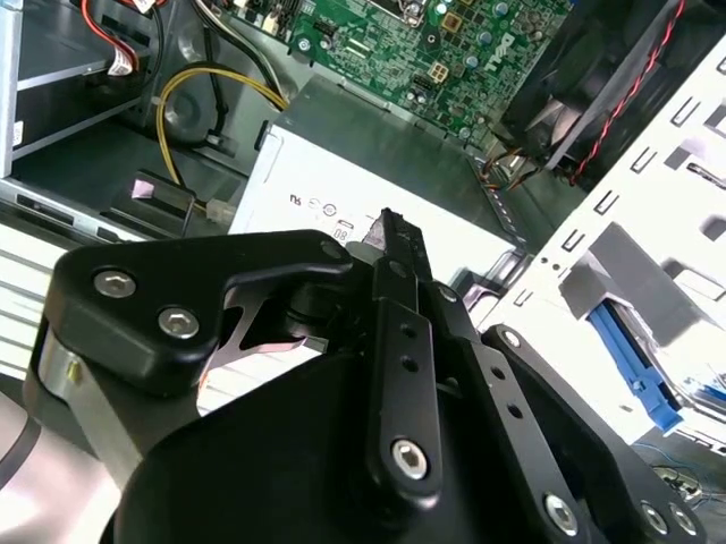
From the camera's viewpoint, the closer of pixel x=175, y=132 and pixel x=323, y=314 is pixel x=323, y=314.
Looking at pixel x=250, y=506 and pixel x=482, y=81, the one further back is pixel x=482, y=81.
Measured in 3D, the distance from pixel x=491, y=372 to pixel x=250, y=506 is fifty-five millimetres.
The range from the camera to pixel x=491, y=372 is ninety-one millimetres.
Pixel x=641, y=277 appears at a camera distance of three hundred twenty-one millimetres.
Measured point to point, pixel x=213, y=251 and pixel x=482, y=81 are two hundred eighty millimetres apart.
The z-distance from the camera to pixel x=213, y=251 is ninety-four millimetres.
